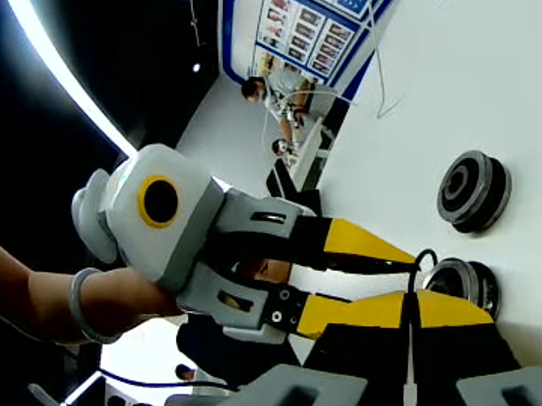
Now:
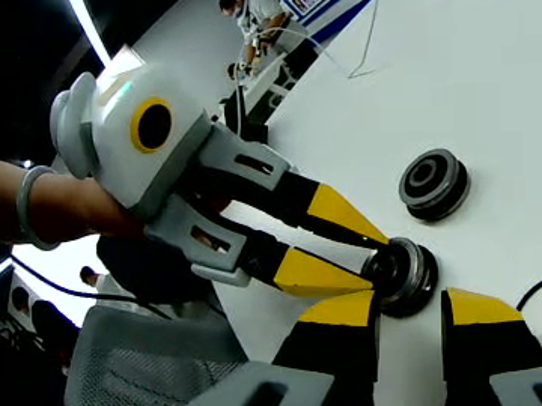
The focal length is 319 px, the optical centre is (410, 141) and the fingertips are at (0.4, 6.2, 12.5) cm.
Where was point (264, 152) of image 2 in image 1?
[277, 204]
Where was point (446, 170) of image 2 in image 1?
[478, 171]
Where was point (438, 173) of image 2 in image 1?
[471, 177]
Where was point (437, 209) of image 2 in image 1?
[481, 217]
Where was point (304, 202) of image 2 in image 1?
[321, 241]
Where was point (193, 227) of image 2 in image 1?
[219, 292]
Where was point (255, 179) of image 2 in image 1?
[271, 231]
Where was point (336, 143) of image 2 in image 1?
[378, 184]
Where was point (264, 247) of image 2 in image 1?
[284, 298]
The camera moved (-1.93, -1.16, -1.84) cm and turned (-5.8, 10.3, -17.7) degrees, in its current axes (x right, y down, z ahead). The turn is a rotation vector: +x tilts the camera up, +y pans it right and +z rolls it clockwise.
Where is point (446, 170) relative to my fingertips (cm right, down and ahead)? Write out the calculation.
Match in image 1: (478, 171)
Lens distortion: small
Corrected for the turn = (478, 171) rotated by (5.8, -10.3, 17.7) degrees = (413, 149)
Disparity in x = 413 - 446 = -33 px
Pixels from centre = 413 - 410 = 3 px
Depth = (focal length × move right - pixels from centre × move ahead) / disparity = (319 × (-1.93) - 3 × (-1.84)) / (-33) = (-615.67 - (-5.52)) / (-33) = -610.15 / (-33) = 18.5 cm
Right of the camera = (x - centre x) × depth / focal length = (446 - 410) × 18.5 / 319 = 2.1 cm
Down from the camera = (y - centre y) × depth / focal length = (170 - 141) × 18.5 / 319 = 1.7 cm
From the fingertips = (right, down, depth) - fingertips = (2.1, 1.7, 18.5) - (0.4, 6.2, 12.5) = (1.7, -4.5, 6.0) cm
Between the fingers? no
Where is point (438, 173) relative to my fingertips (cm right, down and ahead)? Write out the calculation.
Match in image 1: (471, 177)
Lens distortion: small
Corrected for the turn = (471, 177) rotated by (5.8, -10.3, 17.7) degrees = (405, 152)
Disparity in x = 405 - 438 = -33 px
Pixels from centre = 405 - 410 = -5 px
Depth = (focal length × move right - pixels from centre × move ahead) / disparity = (319 × (-1.93) - (-5) × (-1.84)) / (-33) = (-615.67 - 9.2) / (-33) = -624.87 / (-33) = 18.9 cm
Right of the camera = (x - centre x) × depth / focal length = (438 - 410) × 18.9 / 319 = 1.7 cm
Down from the camera = (y - centre y) × depth / focal length = (173 - 141) × 18.9 / 319 = 1.9 cm
From the fingertips = (right, down, depth) - fingertips = (1.7, 1.9, 18.9) - (0.4, 6.2, 12.5) = (1.3, -4.3, 6.4) cm
Between the fingers? no
